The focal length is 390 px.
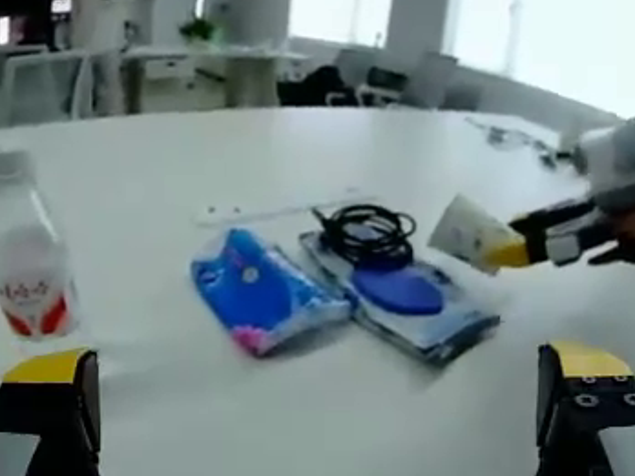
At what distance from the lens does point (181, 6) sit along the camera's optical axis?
4.499 meters

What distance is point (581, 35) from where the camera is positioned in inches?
68.78

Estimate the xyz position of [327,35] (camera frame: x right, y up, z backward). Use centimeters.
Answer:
(11.5, 208.2, -361.8)

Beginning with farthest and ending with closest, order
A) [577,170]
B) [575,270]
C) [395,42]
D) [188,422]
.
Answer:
[395,42] → [577,170] → [575,270] → [188,422]

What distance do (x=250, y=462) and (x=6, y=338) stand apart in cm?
22.6

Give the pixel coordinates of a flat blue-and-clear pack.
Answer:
[435,331]

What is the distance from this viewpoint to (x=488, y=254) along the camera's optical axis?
1.186ft

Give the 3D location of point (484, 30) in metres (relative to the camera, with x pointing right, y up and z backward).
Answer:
(1.221, 1.449, -2.299)

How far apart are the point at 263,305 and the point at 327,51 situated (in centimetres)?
382.7

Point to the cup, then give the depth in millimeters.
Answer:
(468,232), 376 millimeters

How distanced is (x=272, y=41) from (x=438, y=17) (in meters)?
2.467

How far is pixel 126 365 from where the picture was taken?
260 millimetres

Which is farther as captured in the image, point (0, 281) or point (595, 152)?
point (595, 152)

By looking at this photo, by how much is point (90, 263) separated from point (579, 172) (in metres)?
1.218

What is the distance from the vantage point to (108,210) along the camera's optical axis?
1.489 ft

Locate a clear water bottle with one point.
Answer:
(26, 250)

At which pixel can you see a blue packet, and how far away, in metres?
(263, 292), 0.342 metres

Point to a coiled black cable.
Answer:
[367,228]

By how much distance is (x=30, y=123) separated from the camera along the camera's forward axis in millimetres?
1174

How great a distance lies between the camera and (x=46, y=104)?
120.8cm

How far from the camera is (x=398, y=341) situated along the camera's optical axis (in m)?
0.320

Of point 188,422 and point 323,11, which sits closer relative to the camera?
point 188,422
